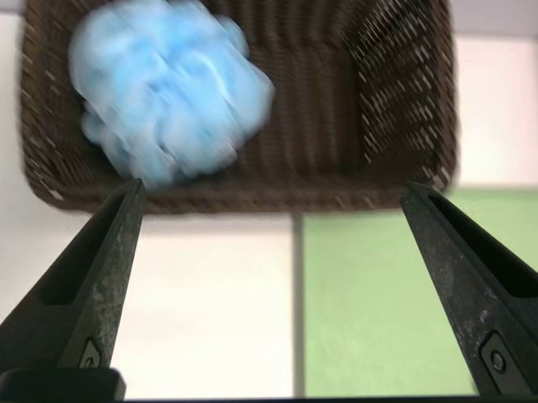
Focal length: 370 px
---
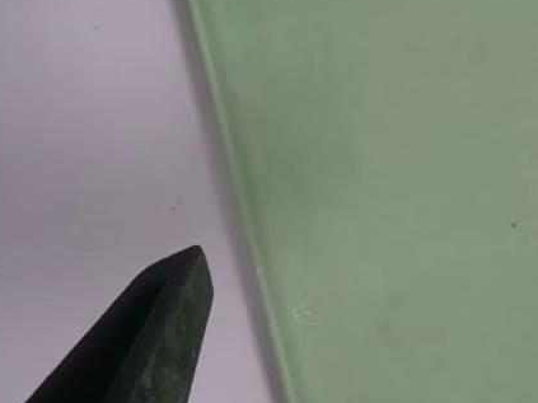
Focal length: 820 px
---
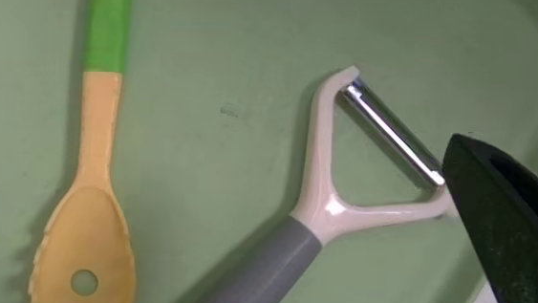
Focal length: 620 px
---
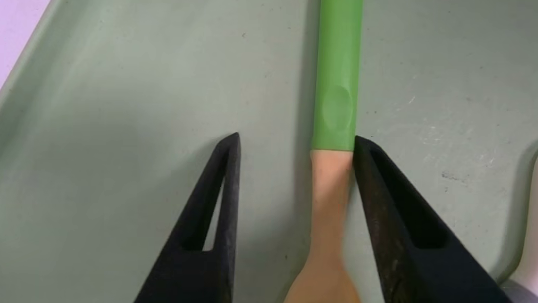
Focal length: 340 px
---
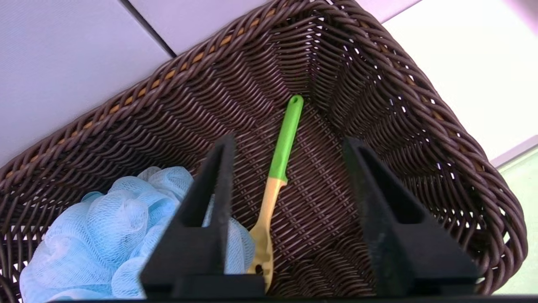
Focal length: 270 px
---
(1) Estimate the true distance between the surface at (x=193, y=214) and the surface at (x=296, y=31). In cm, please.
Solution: approx. 14.3 cm
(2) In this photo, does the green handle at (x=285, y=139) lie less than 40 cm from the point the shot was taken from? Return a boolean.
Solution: true
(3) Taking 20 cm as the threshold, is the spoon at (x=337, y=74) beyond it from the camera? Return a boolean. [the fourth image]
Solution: false
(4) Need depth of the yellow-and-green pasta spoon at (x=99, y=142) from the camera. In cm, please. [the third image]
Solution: approx. 20.9 cm
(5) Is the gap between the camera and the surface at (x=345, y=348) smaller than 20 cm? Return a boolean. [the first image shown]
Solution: false
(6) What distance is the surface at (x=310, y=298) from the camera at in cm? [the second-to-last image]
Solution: approx. 12.1 cm
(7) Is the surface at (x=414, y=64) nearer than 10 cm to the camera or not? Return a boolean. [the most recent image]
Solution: false
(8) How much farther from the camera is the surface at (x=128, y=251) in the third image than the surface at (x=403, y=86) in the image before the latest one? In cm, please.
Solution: 8.4 cm
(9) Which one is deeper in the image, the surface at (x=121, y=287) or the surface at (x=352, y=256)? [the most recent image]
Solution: the surface at (x=352, y=256)
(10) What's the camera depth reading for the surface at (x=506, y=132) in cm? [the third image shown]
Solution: approx. 26.0 cm
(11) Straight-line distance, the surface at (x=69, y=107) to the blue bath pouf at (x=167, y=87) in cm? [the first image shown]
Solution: approx. 8.7 cm
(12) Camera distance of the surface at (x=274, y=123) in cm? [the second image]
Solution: approx. 28.5 cm
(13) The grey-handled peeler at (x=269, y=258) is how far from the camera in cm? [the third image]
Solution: approx. 21.8 cm
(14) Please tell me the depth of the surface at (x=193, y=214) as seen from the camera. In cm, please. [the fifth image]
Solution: approx. 9.0 cm
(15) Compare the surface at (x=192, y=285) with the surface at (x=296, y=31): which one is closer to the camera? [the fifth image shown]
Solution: the surface at (x=192, y=285)
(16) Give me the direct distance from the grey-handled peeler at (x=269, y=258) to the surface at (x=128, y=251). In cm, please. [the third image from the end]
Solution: approx. 5.0 cm
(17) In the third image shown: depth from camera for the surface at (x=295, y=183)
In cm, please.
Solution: approx. 23.8 cm
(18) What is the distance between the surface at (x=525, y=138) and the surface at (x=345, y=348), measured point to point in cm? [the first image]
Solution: approx. 28.9 cm
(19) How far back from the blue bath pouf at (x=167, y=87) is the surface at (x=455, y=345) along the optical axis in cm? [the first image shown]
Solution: approx. 12.1 cm
